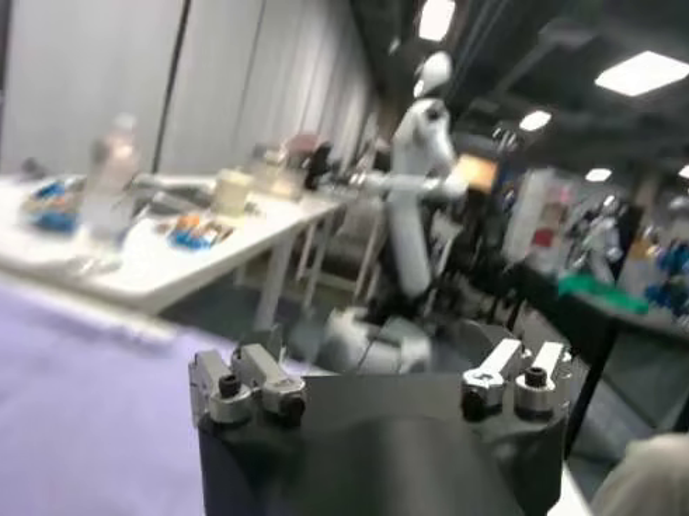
(1) How far does the spot at column 73, row 390 sit from the spot at column 110, row 393?
(A) 2.3 cm (B) 1.1 cm (C) 0.5 cm
Solution: (A)
(2) What depth does the camera see the spot at column 629, row 177 at?
(A) 438.8 cm (B) 255.0 cm
Solution: (A)
(3) How far is the spot at column 629, row 177 located from the spot at column 100, row 400?
(A) 262.1 cm (B) 512.6 cm
Solution: (B)
(4) Tell me how far it is between the spot at column 145, row 377 and the spot at column 569, row 150.
(A) 151.6 cm (B) 336.4 cm (C) 225.9 cm (D) 501.0 cm
Solution: (D)
(5) distance from camera to the spot at column 135, row 379?
(A) 16.8 cm (B) 36.0 cm (C) 3.7 cm (D) 7.9 cm
Solution: (B)
